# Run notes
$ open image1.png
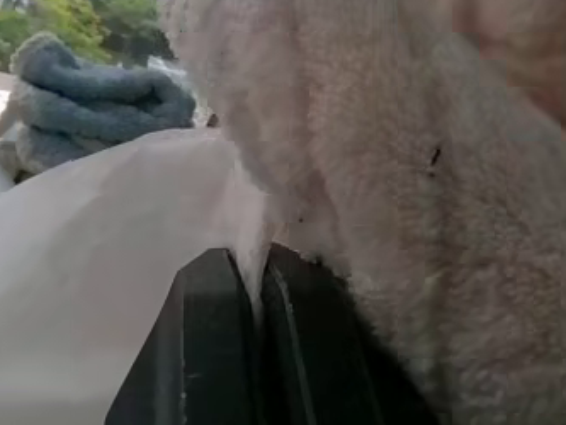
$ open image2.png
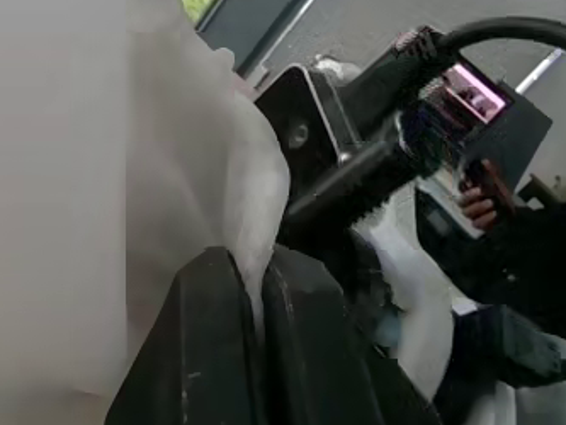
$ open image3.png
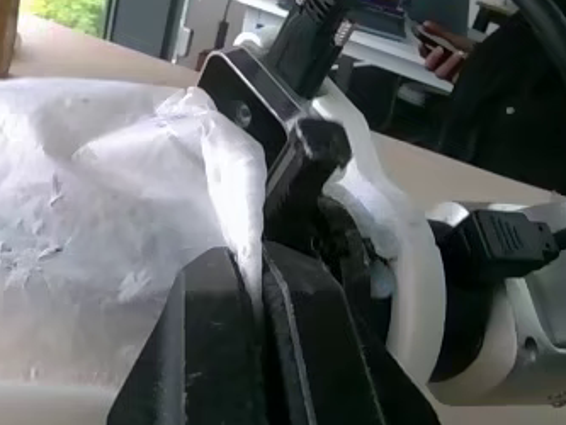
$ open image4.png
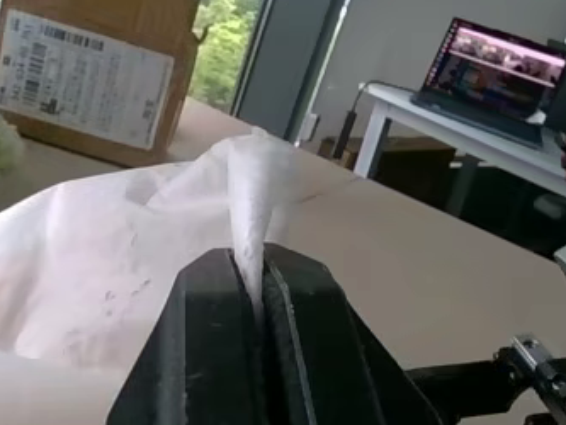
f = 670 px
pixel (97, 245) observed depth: 12.9 cm
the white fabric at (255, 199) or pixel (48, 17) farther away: pixel (48, 17)
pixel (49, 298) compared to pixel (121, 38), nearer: pixel (49, 298)
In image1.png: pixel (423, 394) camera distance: 7.1 cm
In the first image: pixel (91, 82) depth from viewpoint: 39.9 cm
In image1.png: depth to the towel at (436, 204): 7.4 cm
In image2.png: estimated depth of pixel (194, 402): 6.3 cm
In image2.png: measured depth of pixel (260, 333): 7.5 cm
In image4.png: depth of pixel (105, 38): 45.7 cm
